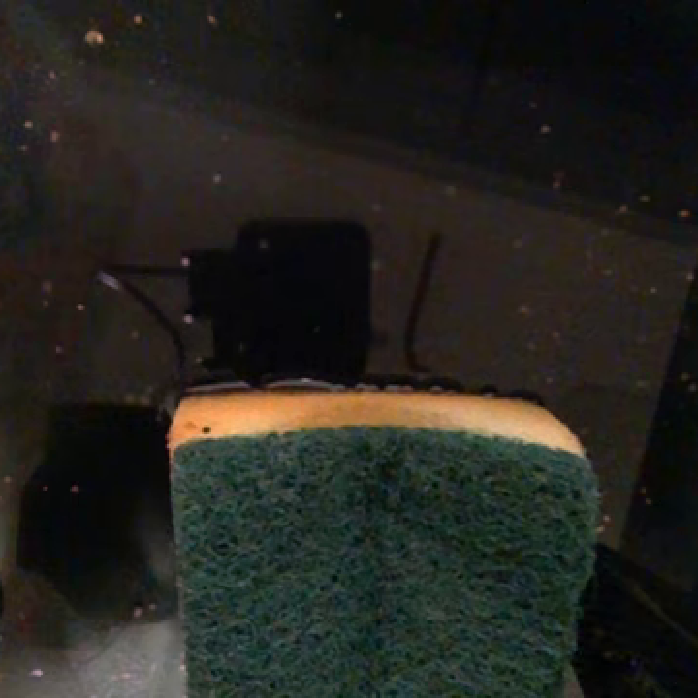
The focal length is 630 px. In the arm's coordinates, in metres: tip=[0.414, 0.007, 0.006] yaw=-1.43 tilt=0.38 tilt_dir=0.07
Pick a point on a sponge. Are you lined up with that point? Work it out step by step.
Sponge: pixel (386, 510)
Going straight down, the gripper lands at: (270, 573)
Gap right in the image ≈ 0.014 m
Gap up in the image ≈ 0.015 m
Image right, in the arm's axes = (cos(yaw), sin(yaw)) = (cos(-1.43), sin(-1.43)) = (0.140, -0.990)
Image up, in the arm's axes = (-sin(yaw), cos(yaw)) = (0.990, 0.140)
Move = gap right × image right + gap up × image up = 0.014 × (0.140, -0.990) + 0.015 × (0.990, 0.140) = (0.017, -0.012) m
Target = tip + move = (0.414, 0.007) + (0.017, -0.012) = (0.431, -0.005) m
Length of the move = √(0.017² + (-0.012)²) = 0.021 m
Lined up (within 0.02 m)? 0.021 ≥ 0.02, so no
